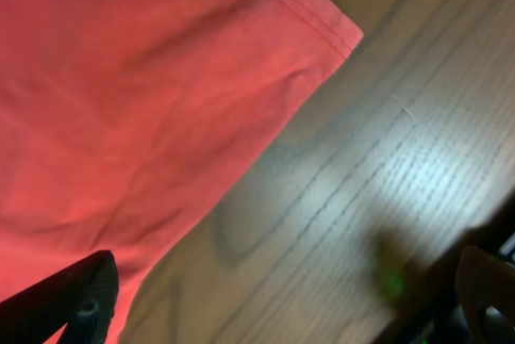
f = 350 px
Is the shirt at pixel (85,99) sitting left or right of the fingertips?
Left
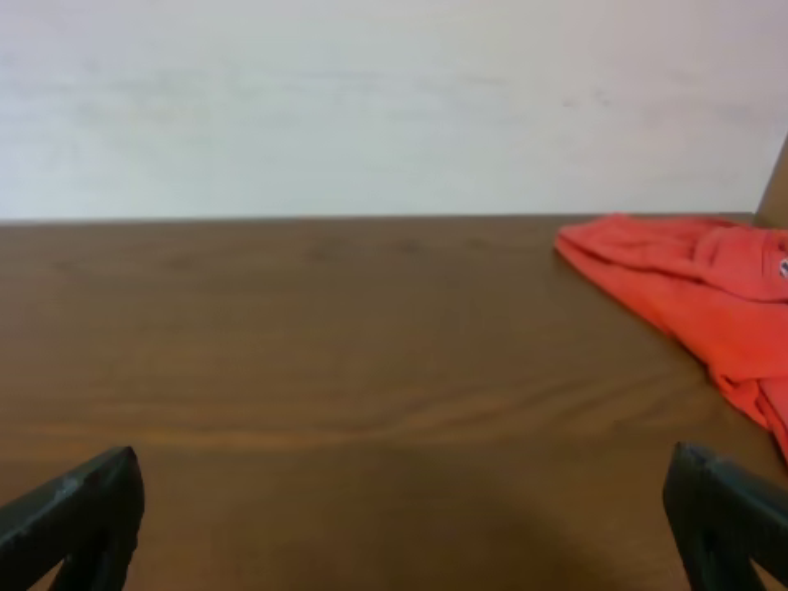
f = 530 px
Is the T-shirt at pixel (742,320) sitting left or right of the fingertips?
Right
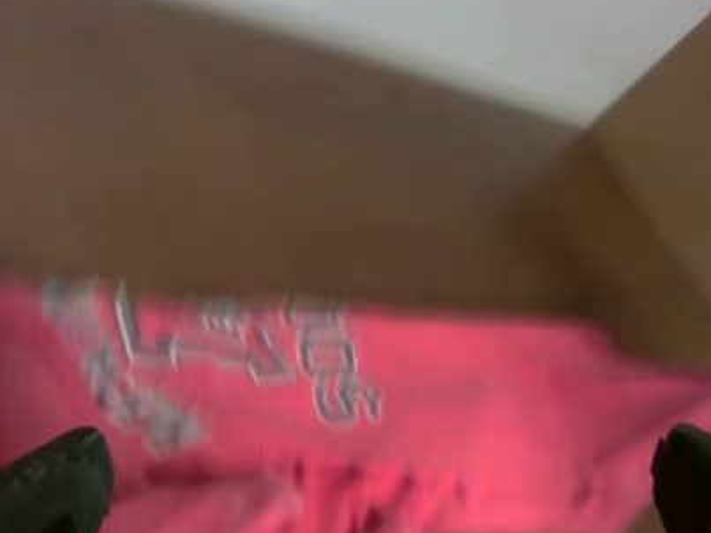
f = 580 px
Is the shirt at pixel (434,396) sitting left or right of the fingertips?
Right
